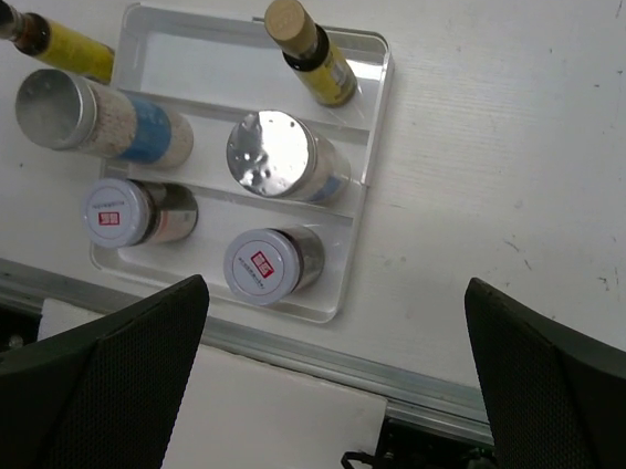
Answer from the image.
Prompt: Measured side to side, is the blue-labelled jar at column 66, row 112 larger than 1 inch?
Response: yes

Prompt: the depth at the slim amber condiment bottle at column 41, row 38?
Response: 14.5 inches

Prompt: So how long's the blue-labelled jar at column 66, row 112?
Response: 6.1 inches

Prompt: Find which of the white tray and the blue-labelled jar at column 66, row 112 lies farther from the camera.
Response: the white tray

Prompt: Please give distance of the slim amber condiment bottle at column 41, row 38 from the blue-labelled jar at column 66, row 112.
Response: 4.7 inches

